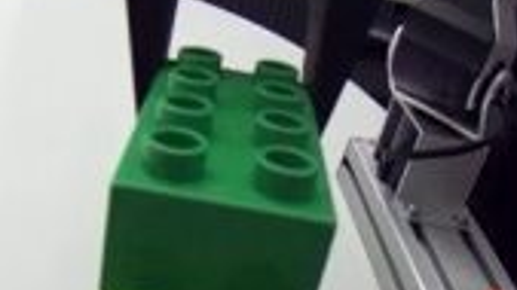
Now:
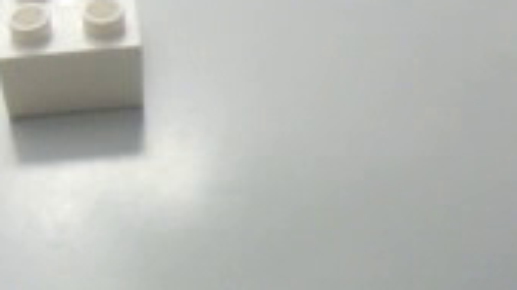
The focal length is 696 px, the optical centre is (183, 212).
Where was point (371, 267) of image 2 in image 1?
out of view
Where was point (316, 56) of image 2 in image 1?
out of view
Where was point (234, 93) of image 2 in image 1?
out of view
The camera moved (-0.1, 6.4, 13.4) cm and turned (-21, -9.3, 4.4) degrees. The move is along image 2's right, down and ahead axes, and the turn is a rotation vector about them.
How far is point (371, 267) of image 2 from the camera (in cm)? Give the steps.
Same point in image 1: out of view, so can't triangulate
Depth ~ 13.5 cm
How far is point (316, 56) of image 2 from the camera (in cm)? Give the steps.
Same point in image 1: out of view, so can't triangulate
Depth ~ 17.0 cm
